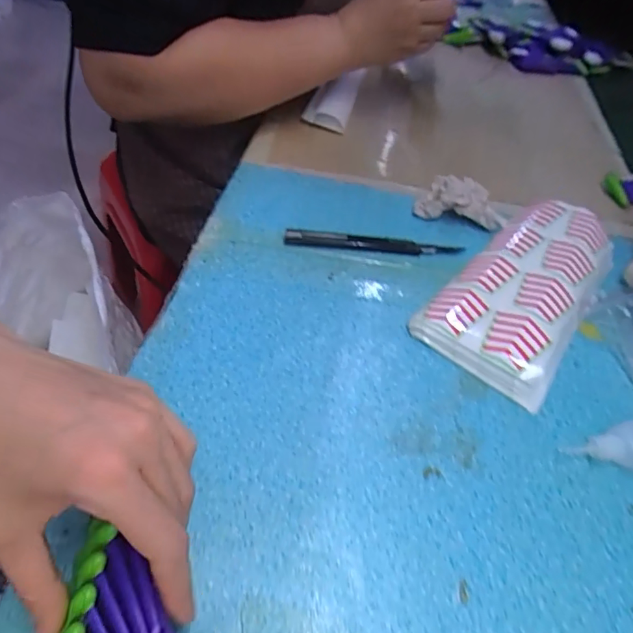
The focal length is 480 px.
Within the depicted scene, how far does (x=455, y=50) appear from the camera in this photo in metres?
0.75

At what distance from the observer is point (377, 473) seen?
0.984 ft

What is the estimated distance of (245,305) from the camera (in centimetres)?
37.8

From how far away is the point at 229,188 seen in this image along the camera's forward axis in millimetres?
471

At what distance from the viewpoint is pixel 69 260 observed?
609 mm

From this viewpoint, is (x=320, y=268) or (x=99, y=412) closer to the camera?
(x=99, y=412)

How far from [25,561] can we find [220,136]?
0.46m

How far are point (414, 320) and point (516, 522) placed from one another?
6.01 inches

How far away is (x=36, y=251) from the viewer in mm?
605

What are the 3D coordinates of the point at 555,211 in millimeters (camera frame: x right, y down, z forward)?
(226, -99, 455)

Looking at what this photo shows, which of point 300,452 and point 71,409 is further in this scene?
point 300,452

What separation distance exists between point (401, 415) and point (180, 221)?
44.0 cm

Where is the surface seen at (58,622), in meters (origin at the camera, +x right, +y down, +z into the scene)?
(-0.110, 0.130, 0.204)

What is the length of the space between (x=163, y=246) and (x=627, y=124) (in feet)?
3.04

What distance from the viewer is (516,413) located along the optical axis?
13.31 inches

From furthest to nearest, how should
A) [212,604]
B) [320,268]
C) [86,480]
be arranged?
[320,268]
[212,604]
[86,480]

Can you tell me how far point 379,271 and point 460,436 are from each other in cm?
16.0

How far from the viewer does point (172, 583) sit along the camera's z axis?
20.1 cm

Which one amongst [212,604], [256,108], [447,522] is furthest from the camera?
[256,108]

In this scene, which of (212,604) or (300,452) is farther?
(300,452)

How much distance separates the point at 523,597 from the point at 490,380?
0.14m

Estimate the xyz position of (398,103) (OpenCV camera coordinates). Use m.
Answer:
(0.107, -0.278, 0.625)

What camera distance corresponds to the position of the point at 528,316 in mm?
366
